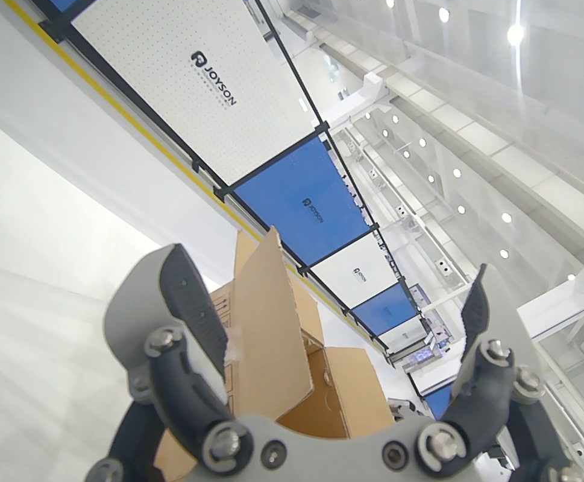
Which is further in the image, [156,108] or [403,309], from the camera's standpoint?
[403,309]

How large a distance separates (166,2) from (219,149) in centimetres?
99.2

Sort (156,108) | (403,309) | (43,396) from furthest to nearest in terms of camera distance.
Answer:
(403,309) → (156,108) → (43,396)

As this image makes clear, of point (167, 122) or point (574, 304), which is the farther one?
point (574, 304)

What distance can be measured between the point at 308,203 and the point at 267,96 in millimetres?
1133

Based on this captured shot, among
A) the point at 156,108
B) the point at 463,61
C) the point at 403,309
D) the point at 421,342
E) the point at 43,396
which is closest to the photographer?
the point at 43,396

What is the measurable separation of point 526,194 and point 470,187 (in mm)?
1574

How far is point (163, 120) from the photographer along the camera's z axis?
2314mm

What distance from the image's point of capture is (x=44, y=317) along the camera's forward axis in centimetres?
36.2

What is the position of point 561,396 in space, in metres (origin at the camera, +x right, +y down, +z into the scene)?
(7.515, 4.402, 6.595)

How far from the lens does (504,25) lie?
20.536 ft

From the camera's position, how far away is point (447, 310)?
24.011ft

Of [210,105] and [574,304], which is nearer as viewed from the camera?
[210,105]

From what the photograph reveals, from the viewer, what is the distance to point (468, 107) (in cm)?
836.1

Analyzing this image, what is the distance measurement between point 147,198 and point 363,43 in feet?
36.503

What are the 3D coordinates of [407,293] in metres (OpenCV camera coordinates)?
(2.001, 0.914, 4.766)

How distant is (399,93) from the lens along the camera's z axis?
938.9cm

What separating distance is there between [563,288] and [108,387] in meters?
8.937

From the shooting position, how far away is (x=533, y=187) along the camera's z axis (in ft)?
21.747

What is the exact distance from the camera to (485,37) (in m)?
6.864

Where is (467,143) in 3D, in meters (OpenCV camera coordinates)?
(5.129, -2.905, 7.872)

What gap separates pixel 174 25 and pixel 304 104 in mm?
1031

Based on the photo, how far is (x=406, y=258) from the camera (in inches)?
318.46
